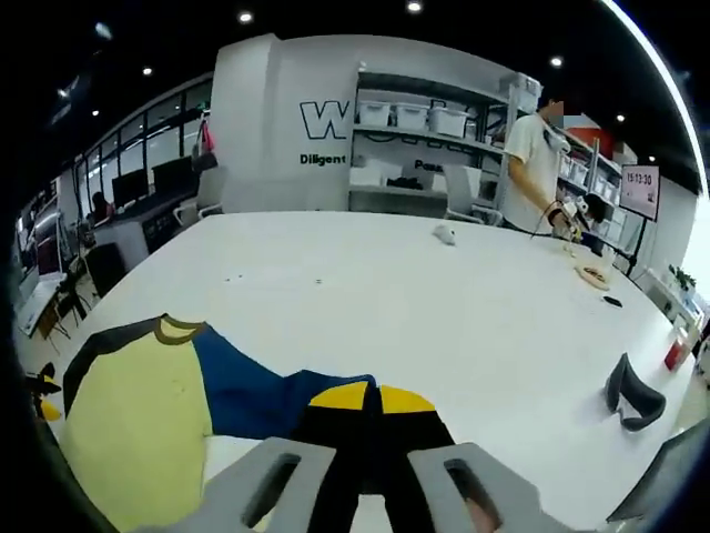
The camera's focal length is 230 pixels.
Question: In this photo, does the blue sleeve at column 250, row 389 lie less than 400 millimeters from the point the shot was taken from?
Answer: yes

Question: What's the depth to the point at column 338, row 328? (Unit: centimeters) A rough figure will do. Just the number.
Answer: 40

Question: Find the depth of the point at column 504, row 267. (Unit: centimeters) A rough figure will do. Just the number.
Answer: 66

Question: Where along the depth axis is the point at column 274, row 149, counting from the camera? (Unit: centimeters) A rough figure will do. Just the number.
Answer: 221

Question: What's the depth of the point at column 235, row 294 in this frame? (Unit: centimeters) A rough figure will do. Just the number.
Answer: 45

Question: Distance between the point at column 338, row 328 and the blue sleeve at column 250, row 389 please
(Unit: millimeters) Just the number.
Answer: 185

